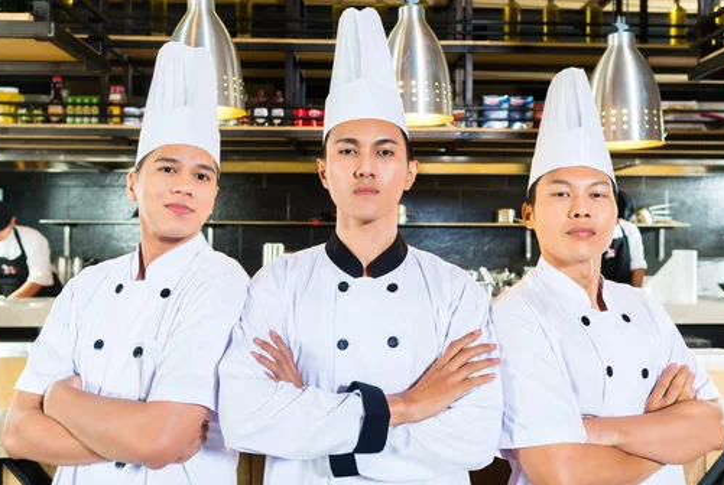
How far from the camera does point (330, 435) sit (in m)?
1.38

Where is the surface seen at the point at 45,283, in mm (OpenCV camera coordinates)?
(-2115, 276, 5275)

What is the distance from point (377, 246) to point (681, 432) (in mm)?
689

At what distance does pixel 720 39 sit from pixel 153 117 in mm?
2089

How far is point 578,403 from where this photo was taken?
1.55 m

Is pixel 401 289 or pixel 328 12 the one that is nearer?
pixel 401 289

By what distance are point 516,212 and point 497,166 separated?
0.49m

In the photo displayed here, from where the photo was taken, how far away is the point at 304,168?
6.00 m

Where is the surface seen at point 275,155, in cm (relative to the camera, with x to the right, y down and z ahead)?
(-53, -53, 482)

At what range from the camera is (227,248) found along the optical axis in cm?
622

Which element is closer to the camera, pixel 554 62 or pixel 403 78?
pixel 403 78

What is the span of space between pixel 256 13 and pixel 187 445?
14.3 ft

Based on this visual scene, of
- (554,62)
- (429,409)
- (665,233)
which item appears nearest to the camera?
(429,409)

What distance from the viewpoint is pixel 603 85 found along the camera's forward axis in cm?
263

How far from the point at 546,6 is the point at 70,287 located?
11.8ft

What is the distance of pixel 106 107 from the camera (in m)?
4.02

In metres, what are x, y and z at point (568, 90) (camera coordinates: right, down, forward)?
(0.46, -0.34, 1.76)

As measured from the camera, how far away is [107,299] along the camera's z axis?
1650mm

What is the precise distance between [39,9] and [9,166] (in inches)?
150

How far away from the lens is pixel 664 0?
4802 millimetres

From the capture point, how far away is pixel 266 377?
144 cm

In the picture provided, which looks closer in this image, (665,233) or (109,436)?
(109,436)

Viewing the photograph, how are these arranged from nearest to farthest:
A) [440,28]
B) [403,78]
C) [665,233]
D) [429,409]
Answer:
[429,409], [403,78], [440,28], [665,233]
